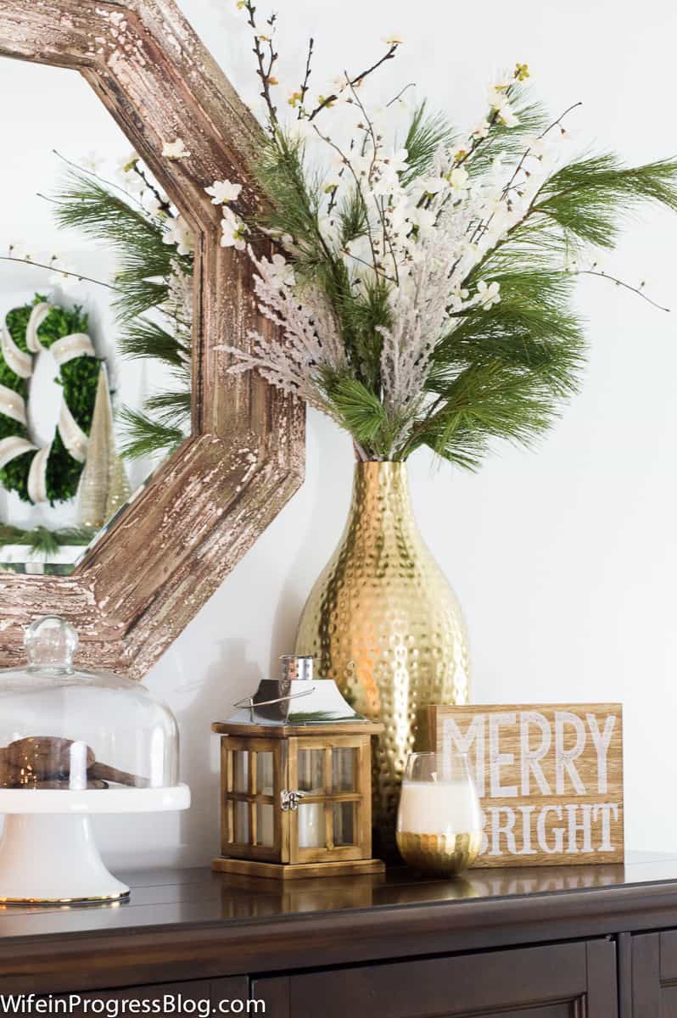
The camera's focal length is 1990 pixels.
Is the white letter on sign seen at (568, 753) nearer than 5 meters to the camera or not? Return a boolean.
True
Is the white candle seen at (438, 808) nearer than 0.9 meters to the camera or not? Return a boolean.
False
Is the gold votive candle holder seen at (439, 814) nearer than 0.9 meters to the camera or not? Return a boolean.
False
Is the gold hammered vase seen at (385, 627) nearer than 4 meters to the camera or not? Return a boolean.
True
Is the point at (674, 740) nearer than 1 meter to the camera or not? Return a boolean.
False
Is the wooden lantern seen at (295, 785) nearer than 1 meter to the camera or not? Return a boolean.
False
